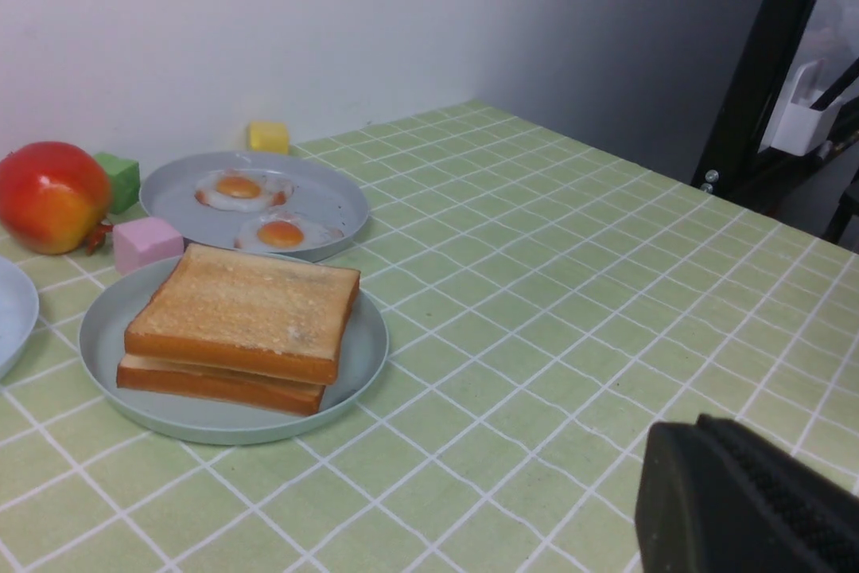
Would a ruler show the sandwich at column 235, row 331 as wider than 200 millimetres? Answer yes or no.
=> No.
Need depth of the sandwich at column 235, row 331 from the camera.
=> Around 40.1 centimetres.
